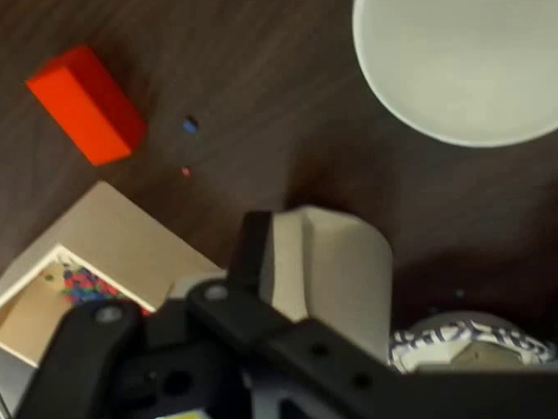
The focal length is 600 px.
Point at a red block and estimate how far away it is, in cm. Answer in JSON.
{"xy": [74, 87], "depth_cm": 32.5}
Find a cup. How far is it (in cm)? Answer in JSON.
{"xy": [495, 19], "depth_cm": 26.1}
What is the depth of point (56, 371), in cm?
9.4
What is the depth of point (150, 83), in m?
0.355
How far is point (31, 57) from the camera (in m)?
0.352
